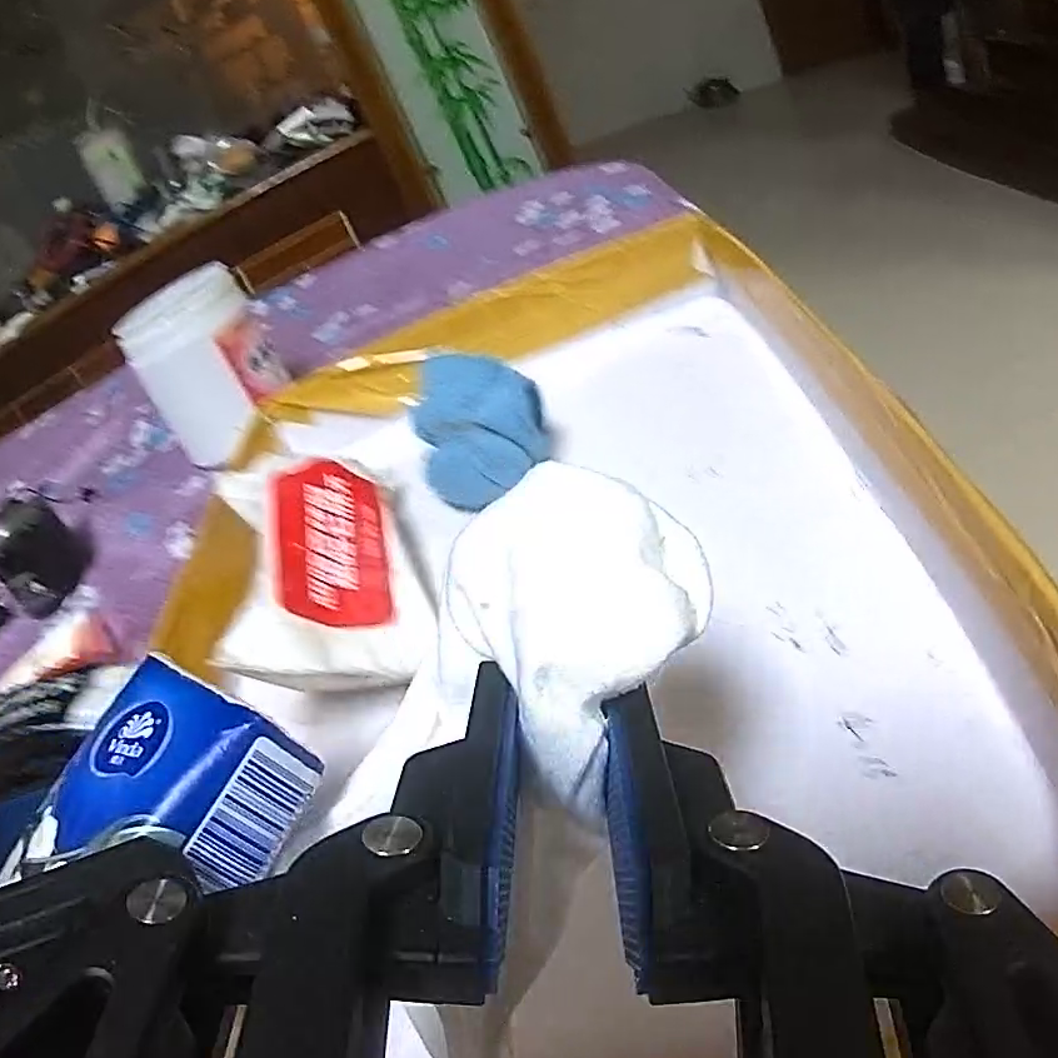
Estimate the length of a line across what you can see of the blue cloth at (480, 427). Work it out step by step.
True size: about 4.6 cm
Edge pixels: (424, 441), (542, 413)
Size in the image = sqrt((542 - 424)^2 + (441 - 413)^2) = 121 px
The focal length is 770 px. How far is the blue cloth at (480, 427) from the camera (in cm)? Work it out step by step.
Distance = focal length * true size / size in the image = 770 * 4.6 / 121 = 29.3 cm
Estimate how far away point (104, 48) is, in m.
1.123
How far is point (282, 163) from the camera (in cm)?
119.9
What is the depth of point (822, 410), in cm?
24.1
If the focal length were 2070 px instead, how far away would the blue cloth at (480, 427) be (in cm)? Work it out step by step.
Distance = focal length * true size / size in the image = 2070 * 4.6 / 121 = 78.7 cm
